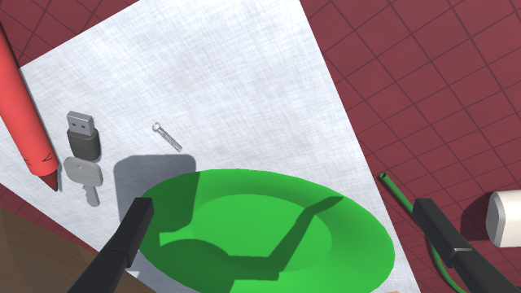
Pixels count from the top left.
For the fingertips to be even with the plug near column 83, row 137, the arm must advance 8.1 cm.
Relative to the gripper's fingertips, the marker near column 24, row 120 is positioned 13.5 cm to the left, 0.3 cm up and 7.7 cm forward.
The gap between the jaw tips and the point at column 174, row 32 is about 9.1 cm.
In the tool frame, the up-or-down offset from the tool line to the plate near column 264, row 235 is 9.7 cm down.
To line up with the bolt near column 166, row 135, the gripper must shift left.
The horizontal offset in the image from the tool tip to the plug near column 83, row 137 is 10.7 cm to the left.
The arm's lateral step to align the jaws with the plate near column 264, row 235 is 0.4 cm to the left.
In its own frame, the gripper should go toward the point at column 399, row 235 by 8.8 cm to the right and 8.7 cm down.
